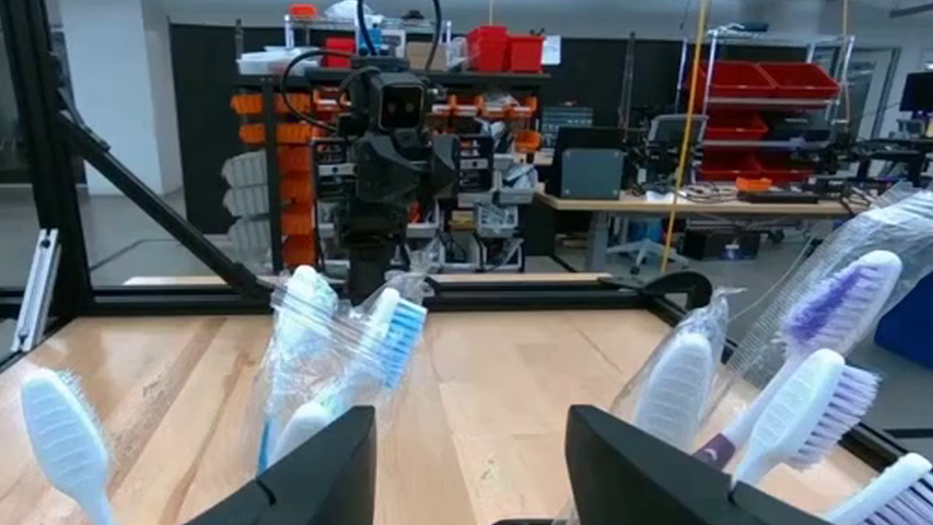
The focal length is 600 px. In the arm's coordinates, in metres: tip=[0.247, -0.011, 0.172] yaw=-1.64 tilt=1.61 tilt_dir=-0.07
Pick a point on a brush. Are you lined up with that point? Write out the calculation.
Brush: pixel (824, 397)
Going straight down, the gripper lands: below the image
Offset right in the image ≈ 0.089 m
Offset up in the image ≈ 0.031 m
Image right, in the arm's axes = (cos(yaw), sin(yaw)) = (cos(-1.64), sin(-1.64)) = (-0.069, -0.998)
Image up, in the arm's axes = (-sin(yaw), cos(yaw)) = (0.998, -0.069)
Move = offset right · image right + offset up · image up = 0.089 · (-0.069, -0.998) + 0.031 · (0.998, -0.069) = (0.025, -0.091) m
Goal = tip + move = (0.247, -0.011) + (0.025, -0.091) = (0.272, -0.102) m
Length of the move = √(0.025² + (-0.091)²) = 0.094 m
Lined up (within 0.02 m)? 0.094 ≥ 0.02, so no
